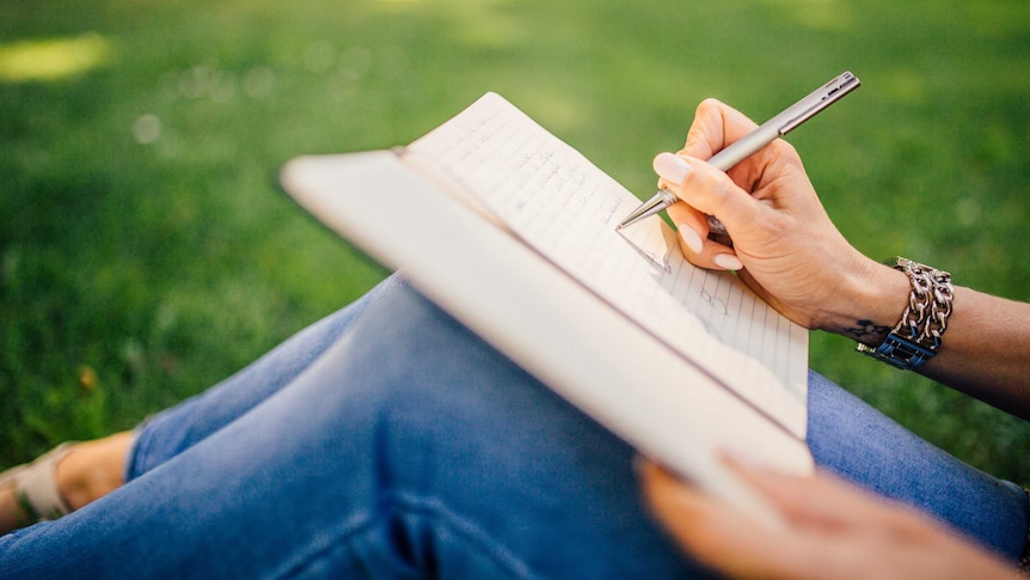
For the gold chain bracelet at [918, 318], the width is 0.021 m.
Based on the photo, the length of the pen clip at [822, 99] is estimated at 0.044 m.
